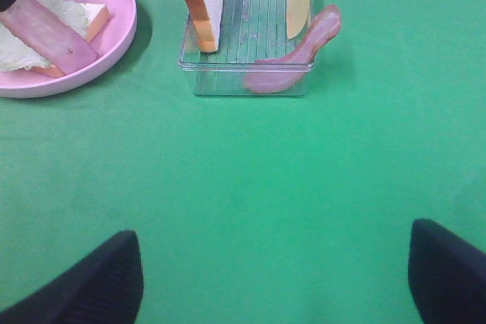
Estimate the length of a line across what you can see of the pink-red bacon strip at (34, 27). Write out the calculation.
Physical size ~ 4.0 cm
Endpoints: (23, 41), (50, 11)
Apparent size = sqrt((50 - 23)**2 + (41 - 11)**2) = 40 px
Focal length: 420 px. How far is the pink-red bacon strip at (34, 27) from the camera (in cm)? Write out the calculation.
Depth = focal length * physical size / apparent size = 420 * 4.0 / 40 = 42.0 cm
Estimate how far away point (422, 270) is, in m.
0.111
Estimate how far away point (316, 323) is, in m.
0.305
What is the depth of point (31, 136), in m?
0.407
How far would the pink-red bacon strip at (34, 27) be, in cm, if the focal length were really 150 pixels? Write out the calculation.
Depth = focal length * physical size / apparent size = 150 * 4.0 / 40 = 15.0 cm
